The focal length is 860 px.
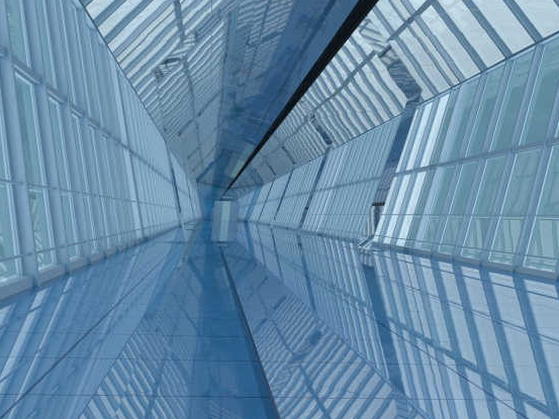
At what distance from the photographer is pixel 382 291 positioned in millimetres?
10275

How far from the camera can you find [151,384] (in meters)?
4.40

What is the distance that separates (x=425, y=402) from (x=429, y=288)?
6957mm

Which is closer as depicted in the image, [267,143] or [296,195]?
[267,143]

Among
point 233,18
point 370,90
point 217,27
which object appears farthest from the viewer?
point 370,90

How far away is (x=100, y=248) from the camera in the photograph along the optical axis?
1526 centimetres

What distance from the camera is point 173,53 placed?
782 inches

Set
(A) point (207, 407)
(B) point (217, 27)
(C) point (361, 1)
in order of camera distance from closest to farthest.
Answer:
1. (A) point (207, 407)
2. (C) point (361, 1)
3. (B) point (217, 27)

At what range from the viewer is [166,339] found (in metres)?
5.85

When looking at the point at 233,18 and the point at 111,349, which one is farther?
the point at 233,18

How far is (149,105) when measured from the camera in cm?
2373

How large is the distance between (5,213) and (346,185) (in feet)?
75.1

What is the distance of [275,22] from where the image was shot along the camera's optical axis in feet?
46.3

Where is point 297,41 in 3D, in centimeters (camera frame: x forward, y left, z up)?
(1518, -27, 283)

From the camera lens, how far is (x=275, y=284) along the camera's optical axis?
10737 mm

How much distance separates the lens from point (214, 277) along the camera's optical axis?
1154 cm

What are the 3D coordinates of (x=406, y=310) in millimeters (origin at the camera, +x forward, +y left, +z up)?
(8200, -1131, -843)

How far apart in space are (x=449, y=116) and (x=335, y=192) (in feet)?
22.0

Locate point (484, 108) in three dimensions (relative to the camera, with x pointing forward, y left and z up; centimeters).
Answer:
(3793, -896, 412)

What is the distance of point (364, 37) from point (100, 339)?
9.48 m

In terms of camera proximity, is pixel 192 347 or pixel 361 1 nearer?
pixel 192 347

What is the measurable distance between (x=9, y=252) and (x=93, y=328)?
45.5 ft

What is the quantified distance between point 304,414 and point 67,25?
1259 cm
